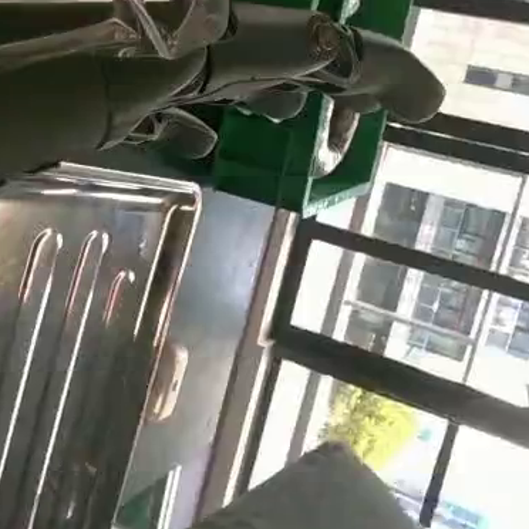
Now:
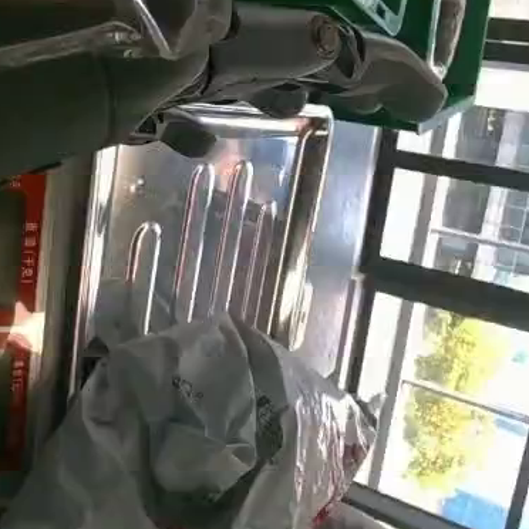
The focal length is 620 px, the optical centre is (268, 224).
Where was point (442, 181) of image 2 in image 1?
[359, 256]
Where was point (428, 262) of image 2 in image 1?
[339, 334]
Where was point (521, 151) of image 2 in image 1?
[439, 233]
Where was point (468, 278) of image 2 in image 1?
[378, 353]
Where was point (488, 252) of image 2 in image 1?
[401, 328]
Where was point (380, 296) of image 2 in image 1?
[287, 364]
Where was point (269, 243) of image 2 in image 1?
[124, 309]
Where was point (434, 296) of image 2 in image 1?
[340, 369]
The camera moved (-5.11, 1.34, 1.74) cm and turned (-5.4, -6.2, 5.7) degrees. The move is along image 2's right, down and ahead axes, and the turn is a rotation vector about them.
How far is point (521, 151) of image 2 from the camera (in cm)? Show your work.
Match in image 1: (439, 233)
Lens distortion: small
Corrected for the turn = (439, 233) rotated by (5.4, 6.2, -5.7) degrees = (512, 153)
Disparity in x = 512 - 521 = -9 px, too small to triangulate
Depth by eye: about 272.6 cm
